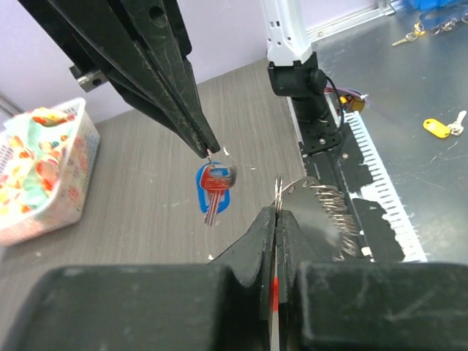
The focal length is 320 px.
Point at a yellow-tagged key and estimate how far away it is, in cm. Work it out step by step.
Location: (440, 131)
Opposite edges: (424, 120), (448, 136)
Apparent span = sqrt((448 - 424)**2 + (136 - 120)**2) = 29 px
Real span ~ 4.8 cm
Distance from the camera = focal length * real span / apparent span = 320 * 4.8 / 29 = 53.0 cm
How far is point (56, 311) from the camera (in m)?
0.03
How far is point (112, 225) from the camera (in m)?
0.64
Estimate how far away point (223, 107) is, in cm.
75.7
